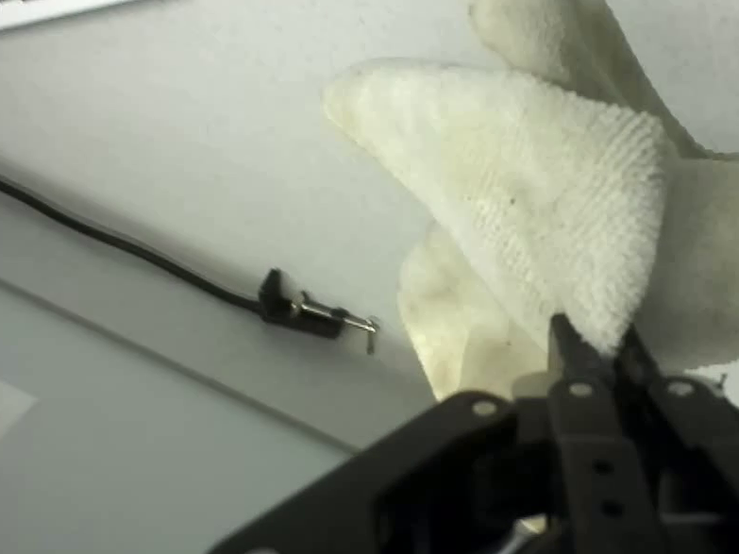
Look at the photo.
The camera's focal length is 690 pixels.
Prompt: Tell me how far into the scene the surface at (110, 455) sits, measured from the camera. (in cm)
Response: About 63.8 centimetres

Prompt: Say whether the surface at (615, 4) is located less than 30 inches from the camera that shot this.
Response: Yes

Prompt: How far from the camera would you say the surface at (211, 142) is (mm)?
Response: About 635 millimetres

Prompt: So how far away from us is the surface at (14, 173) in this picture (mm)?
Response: About 797 millimetres

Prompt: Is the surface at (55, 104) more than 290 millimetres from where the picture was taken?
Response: Yes

